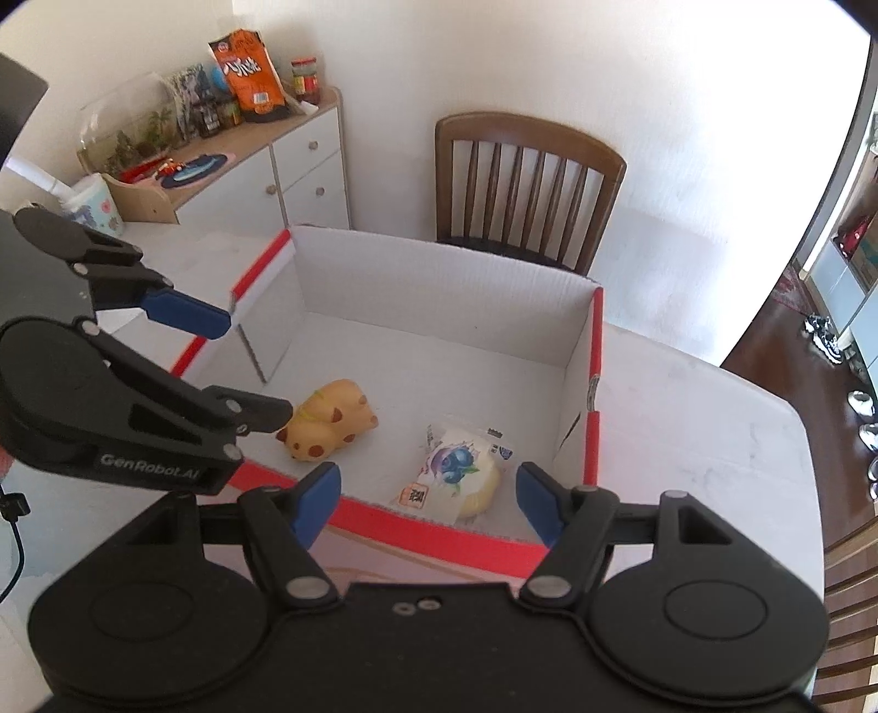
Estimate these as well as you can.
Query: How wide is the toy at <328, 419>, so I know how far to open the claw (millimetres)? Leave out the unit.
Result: 48
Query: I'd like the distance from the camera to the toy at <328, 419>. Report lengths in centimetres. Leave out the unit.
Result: 29.5
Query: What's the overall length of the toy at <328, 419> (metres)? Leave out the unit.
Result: 0.073
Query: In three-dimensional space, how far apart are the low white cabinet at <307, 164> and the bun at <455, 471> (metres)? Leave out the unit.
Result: 0.900
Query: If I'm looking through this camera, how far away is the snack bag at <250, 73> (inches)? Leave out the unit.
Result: 26.7
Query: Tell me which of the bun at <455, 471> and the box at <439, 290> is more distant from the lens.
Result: box
